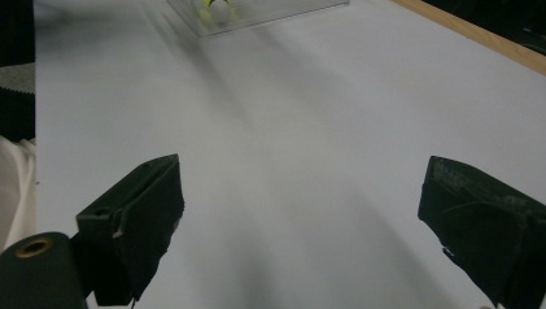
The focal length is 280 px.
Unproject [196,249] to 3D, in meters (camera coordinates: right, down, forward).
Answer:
(-0.050, 0.062, 0.182)

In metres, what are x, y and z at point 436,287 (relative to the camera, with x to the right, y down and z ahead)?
(0.098, 0.080, 0.169)

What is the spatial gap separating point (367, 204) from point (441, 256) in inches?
2.17

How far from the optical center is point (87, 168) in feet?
0.734

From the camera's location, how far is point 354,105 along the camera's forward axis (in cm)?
27.7

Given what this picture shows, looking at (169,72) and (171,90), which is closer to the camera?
(171,90)

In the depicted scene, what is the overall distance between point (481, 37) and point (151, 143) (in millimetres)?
484

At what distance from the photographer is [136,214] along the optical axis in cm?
6.7

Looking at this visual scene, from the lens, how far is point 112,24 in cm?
38.4

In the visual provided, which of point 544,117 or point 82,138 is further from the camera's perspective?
point 544,117

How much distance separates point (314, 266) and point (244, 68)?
0.226 m

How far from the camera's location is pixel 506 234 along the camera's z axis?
0.208ft

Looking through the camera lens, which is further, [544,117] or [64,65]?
[64,65]

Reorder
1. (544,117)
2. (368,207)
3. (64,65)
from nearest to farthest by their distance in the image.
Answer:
1. (368,207)
2. (544,117)
3. (64,65)

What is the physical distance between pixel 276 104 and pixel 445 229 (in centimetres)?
21.3

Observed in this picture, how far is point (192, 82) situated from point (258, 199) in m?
0.160

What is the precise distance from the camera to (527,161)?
23.6 centimetres

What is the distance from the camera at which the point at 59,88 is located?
29.0 cm

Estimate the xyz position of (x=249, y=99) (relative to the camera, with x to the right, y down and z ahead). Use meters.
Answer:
(-0.023, -0.055, 0.281)

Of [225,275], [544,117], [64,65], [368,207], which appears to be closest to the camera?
[225,275]

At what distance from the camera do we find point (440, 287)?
0.169m

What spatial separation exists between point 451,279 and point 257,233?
0.407 ft

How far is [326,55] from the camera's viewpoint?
1.107 ft
